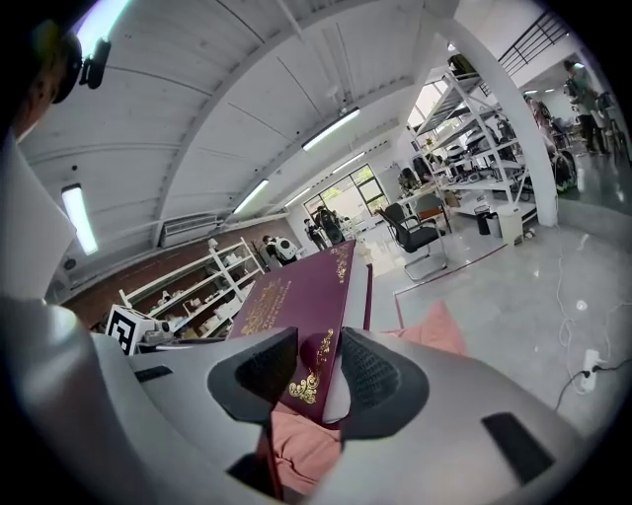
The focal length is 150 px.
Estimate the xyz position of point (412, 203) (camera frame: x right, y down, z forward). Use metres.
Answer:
(2.235, -1.181, 3.133)

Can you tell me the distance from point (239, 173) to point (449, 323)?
11.796 feet

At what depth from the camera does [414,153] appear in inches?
182.14

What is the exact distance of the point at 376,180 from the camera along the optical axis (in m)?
5.263

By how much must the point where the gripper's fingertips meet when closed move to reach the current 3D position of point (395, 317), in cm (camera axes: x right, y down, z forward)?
(78.0, 60.6, 123.5)

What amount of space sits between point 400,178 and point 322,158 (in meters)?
2.315

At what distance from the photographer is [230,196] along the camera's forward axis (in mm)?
3233

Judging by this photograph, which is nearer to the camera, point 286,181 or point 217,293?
point 217,293

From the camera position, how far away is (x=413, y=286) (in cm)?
157.8

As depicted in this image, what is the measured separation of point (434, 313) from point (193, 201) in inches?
150.27

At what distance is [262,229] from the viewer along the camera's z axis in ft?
18.174

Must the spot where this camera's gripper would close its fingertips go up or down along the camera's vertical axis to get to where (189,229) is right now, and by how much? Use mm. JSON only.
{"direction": "up", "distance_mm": 560}

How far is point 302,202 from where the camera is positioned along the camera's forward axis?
595.9 centimetres

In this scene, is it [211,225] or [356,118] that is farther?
[211,225]

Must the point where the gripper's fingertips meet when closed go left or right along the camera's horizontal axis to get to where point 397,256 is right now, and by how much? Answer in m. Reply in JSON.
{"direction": "right", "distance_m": 1.449}

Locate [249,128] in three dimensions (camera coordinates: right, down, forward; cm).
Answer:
(-104.2, -184.6, 169.8)

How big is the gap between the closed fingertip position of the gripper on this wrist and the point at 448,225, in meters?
2.983

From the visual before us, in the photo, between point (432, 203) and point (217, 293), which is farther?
point (217, 293)

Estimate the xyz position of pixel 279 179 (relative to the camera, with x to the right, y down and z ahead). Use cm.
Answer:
(-112.9, -210.9, 390.2)

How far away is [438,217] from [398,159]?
349.8 centimetres

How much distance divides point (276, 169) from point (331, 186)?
2970 mm

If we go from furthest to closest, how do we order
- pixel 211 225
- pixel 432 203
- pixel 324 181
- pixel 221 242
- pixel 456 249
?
pixel 324 181, pixel 221 242, pixel 211 225, pixel 432 203, pixel 456 249

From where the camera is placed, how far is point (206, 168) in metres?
1.905

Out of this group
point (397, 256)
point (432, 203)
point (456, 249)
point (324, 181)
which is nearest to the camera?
point (456, 249)

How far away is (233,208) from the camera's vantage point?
11.291ft

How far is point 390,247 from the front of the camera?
3.184 metres

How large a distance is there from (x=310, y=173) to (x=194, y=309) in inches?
192.92
